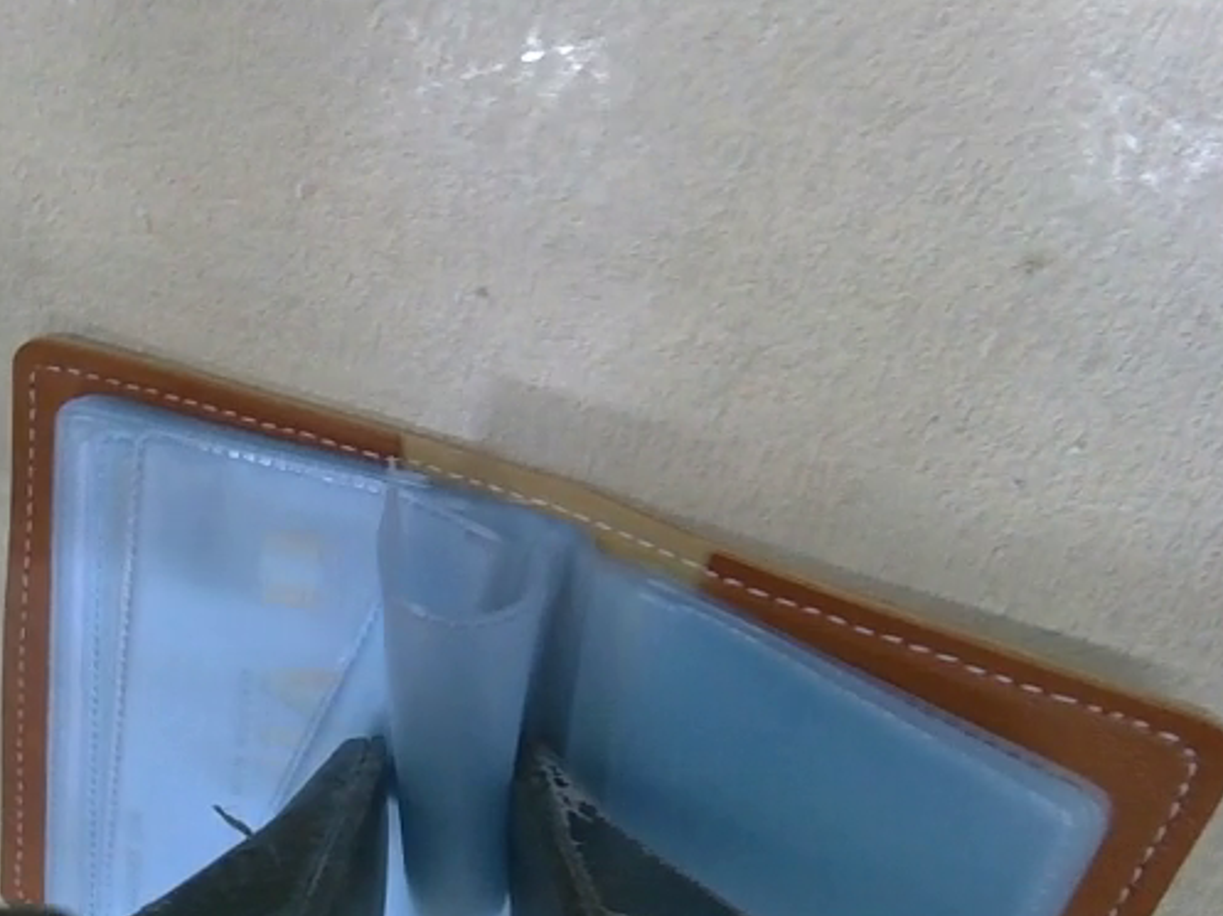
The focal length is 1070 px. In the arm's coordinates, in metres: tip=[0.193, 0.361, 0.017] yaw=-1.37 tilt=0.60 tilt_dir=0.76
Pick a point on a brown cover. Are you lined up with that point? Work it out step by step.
Brown cover: at (1135, 742)
Where the gripper would land if lowered vertically: (449, 773)
Gap right in the image ≈ 0.082 m
Gap up in the image ≈ 0.016 m
Image right, in the arm's axes = (cos(yaw), sin(yaw)) = (cos(-1.37), sin(-1.37)) = (0.199, -0.980)
Image up, in the arm's axes = (-sin(yaw), cos(yaw)) = (0.980, 0.199)
Move = gap right · image right + gap up · image up = 0.082 · (0.199, -0.980) + 0.016 · (0.980, 0.199) = (0.032, -0.077) m
Goal = tip + move = (0.193, 0.361) + (0.032, -0.077) = (0.225, 0.284) m
Distance to move = √(0.032² + (-0.077)²) = 0.083 m
Lined up (within 0.02 m)? 0.083 ≥ 0.02, so no
